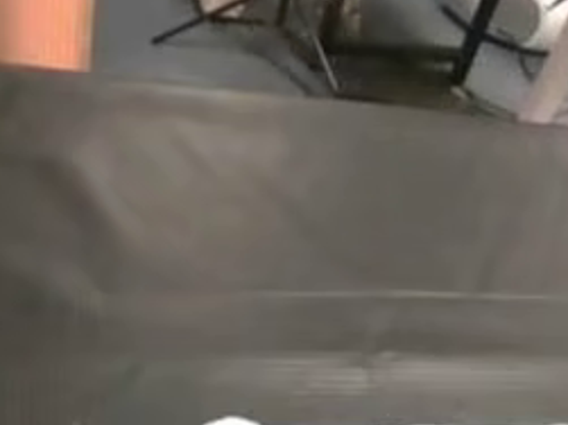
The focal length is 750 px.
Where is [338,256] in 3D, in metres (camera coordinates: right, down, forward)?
(0.022, 0.019, 0.318)

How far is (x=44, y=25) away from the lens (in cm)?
141.8

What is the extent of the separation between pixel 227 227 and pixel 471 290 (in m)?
0.107

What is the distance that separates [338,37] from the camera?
239.8 cm

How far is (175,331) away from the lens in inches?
10.33

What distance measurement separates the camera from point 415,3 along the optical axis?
3079 mm

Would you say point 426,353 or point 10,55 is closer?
point 426,353

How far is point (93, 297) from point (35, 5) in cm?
130.9

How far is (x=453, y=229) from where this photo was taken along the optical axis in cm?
35.4

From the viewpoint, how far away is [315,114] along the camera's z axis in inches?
16.09

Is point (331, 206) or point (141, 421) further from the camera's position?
point (331, 206)

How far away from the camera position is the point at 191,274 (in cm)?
28.8

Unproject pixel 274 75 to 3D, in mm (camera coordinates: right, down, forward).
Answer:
(-33, -402, 2257)

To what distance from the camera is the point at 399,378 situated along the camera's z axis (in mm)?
271

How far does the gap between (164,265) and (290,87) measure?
197.4 cm

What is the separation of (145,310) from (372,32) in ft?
8.485

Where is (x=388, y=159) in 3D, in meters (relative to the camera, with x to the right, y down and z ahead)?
(0.052, -0.026, 0.390)

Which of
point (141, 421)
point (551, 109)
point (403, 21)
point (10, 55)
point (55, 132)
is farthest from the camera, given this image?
point (403, 21)

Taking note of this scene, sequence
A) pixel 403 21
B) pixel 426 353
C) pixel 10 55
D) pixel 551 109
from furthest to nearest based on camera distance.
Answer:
pixel 403 21
pixel 551 109
pixel 10 55
pixel 426 353

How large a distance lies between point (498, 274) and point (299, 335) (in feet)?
0.354

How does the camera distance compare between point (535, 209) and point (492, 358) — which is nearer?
point (492, 358)

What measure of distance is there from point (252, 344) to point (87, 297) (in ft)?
0.205

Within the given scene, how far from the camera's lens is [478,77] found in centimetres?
255.5
